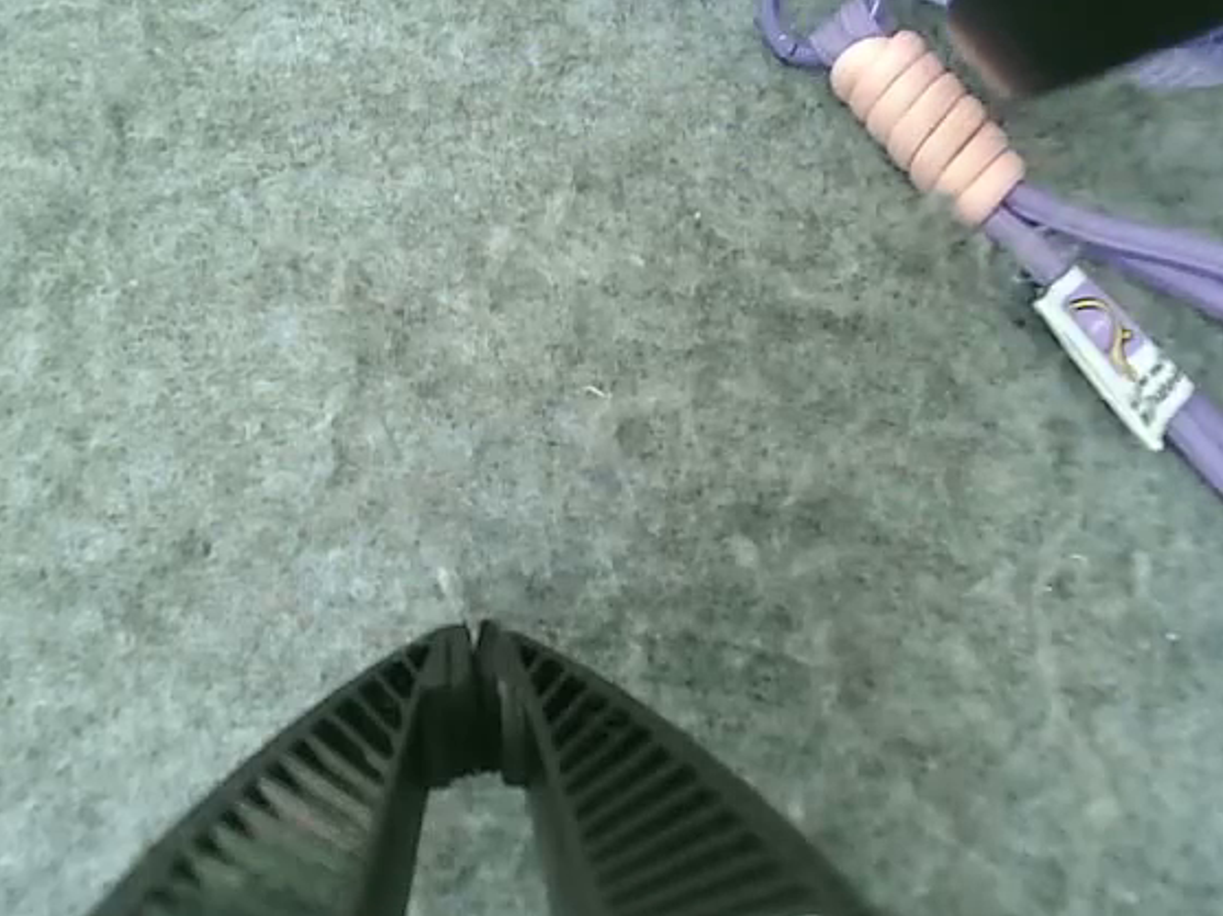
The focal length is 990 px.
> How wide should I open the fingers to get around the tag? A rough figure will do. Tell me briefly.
1 cm or so.
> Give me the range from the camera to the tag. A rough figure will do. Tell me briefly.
Maybe 17 cm.
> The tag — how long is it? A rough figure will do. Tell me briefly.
Somewhere around 3 cm.
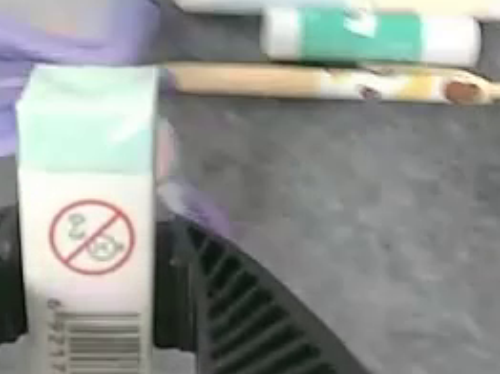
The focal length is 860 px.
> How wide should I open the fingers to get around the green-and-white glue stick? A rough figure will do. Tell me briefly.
2 cm or so.
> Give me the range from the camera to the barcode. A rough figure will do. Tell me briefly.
Maybe 12 cm.
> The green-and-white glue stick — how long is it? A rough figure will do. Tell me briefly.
Somewhere around 8 cm.
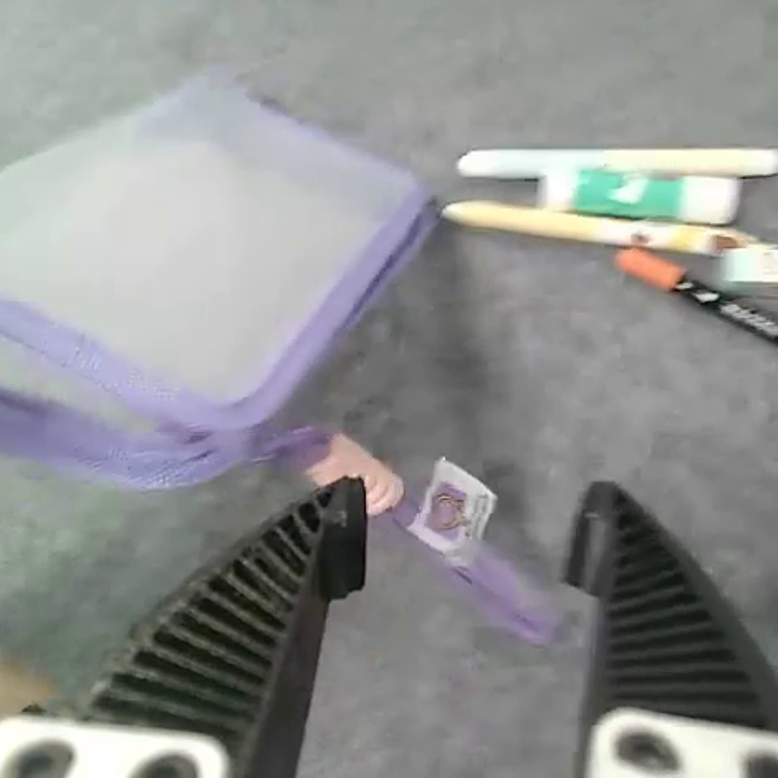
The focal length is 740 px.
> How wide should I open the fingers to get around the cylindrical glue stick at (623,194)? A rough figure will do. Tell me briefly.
2 cm or so.
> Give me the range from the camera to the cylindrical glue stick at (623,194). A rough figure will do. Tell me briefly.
Maybe 33 cm.
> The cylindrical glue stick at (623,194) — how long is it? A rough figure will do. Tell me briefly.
Somewhere around 8 cm.
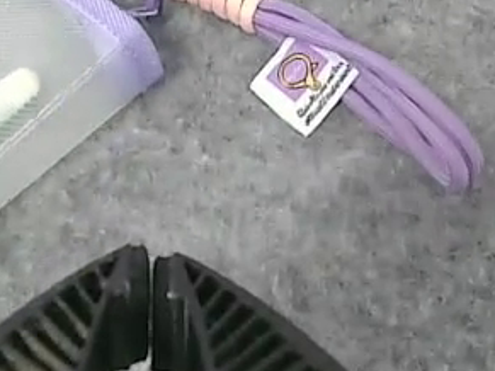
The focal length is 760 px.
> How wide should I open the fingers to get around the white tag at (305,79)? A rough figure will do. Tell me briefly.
3 cm or so.
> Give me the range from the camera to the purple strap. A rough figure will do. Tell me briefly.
Maybe 27 cm.
